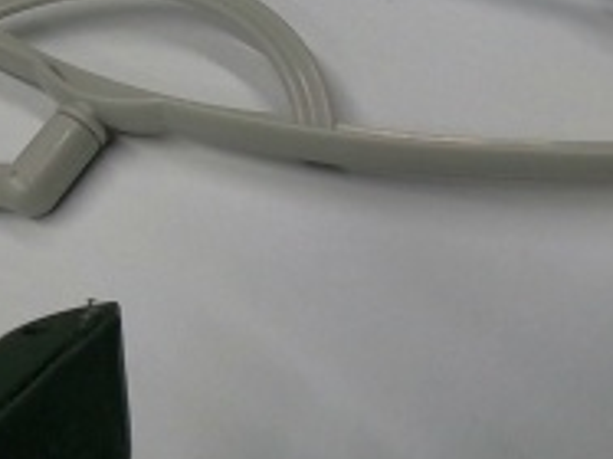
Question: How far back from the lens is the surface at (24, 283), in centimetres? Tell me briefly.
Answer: The camera is separated from the surface at (24, 283) by 16.8cm.

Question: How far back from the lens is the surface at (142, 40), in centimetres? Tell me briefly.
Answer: The camera is separated from the surface at (142, 40) by 21.2cm.

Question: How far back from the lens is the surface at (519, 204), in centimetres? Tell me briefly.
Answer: The camera is separated from the surface at (519, 204) by 15.9cm.

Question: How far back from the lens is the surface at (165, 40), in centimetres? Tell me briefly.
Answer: The camera is separated from the surface at (165, 40) by 21.0cm.

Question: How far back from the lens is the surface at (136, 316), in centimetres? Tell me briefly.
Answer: The camera is separated from the surface at (136, 316) by 15.8cm.

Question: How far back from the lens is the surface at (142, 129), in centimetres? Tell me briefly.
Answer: The camera is separated from the surface at (142, 129) by 18.5cm.

